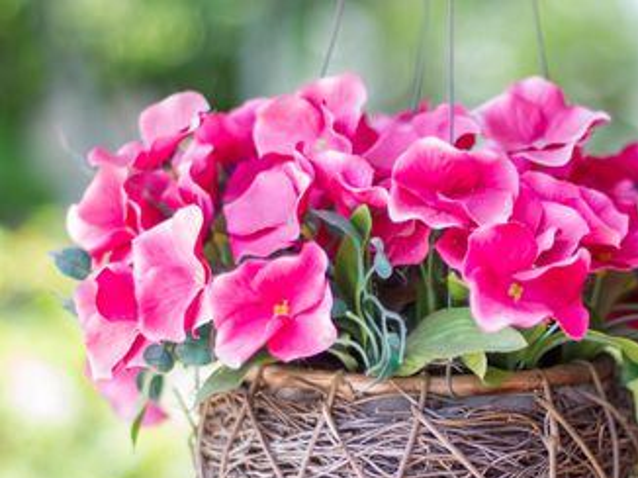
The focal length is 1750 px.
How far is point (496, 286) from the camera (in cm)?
90.8
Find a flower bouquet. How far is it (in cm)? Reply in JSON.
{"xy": [419, 345], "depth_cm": 94.0}
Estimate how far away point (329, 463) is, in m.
0.967
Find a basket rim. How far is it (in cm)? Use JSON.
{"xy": [431, 382], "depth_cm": 95.7}
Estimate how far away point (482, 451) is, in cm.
95.9
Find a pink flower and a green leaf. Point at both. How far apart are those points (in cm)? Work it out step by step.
Pink flower: at (171, 277), depth ≈ 94.0 cm
Green leaf: at (455, 339), depth ≈ 92.2 cm
Gap in the image plane ≈ 15.7 cm
Depth gap = 94.0 - 92.2 = 1.8 cm
Total distance = sqrt(gap in the image plane^2 + depth gap^2) = sqrt(15.7^2 + 1.8^2) = 15.8 cm
